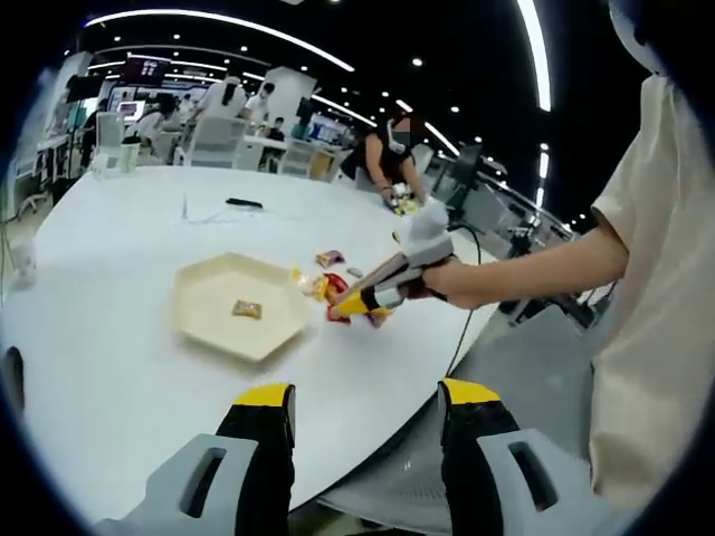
- More than 11 centimetres between the camera and point x=299, y=408? Return a boolean.
- True
- Estimate the distance that separates point x=299, y=408 and point x=524, y=213. Spell it out.
- Five hundred ninety-four centimetres
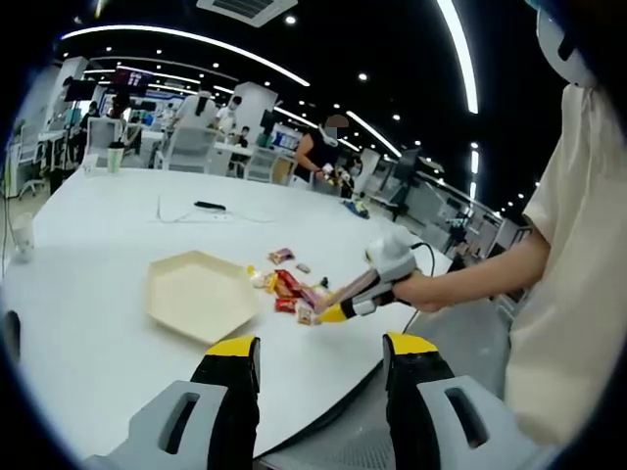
- More than 250 centimetres between the camera and point x=185, y=84? Return a boolean.
- True
- Estimate the distance that separates point x=185, y=84 and point x=186, y=136. Spell it out.
- Four hundred eighty-five centimetres
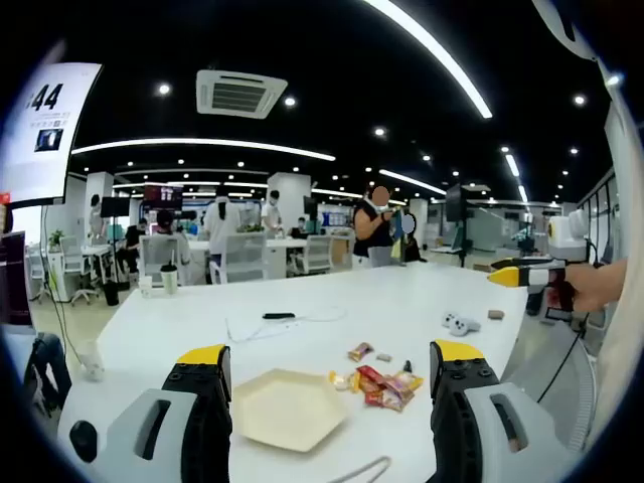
- More than 200 centimetres between the camera and point x=353, y=288? Return a boolean.
- False
- Estimate the distance that separates point x=353, y=288 and point x=339, y=305. Spell it out.
- Twenty-seven centimetres
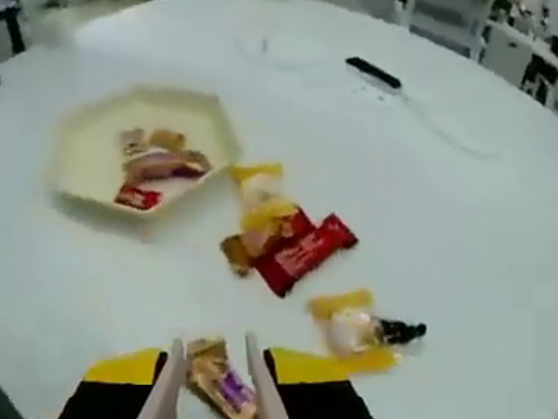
- More than 50 centimetres between the camera and point x=318, y=339? Return a boolean.
- False
- Estimate the distance that separates point x=414, y=233 and point x=392, y=204. Spell it out.
- Four centimetres
